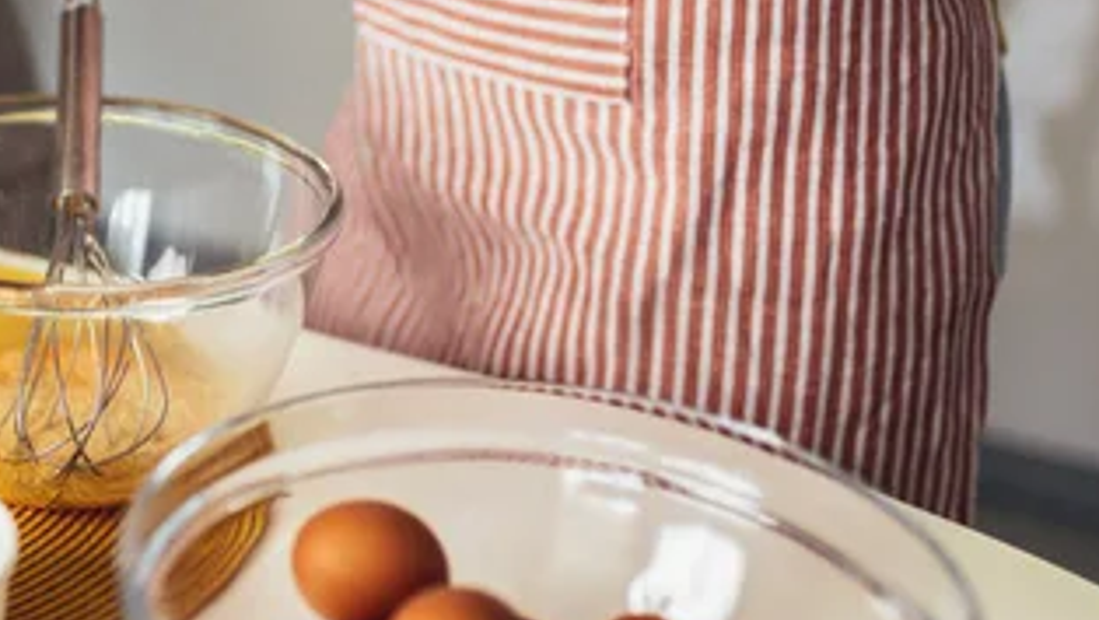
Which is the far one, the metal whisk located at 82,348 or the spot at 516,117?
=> spot at 516,117
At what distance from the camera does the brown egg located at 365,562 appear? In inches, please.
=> 41.5
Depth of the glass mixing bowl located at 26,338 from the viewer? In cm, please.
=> 122.1
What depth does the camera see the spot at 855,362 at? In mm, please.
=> 1467
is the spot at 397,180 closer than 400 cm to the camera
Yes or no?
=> yes
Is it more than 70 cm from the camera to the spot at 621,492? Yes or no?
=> yes
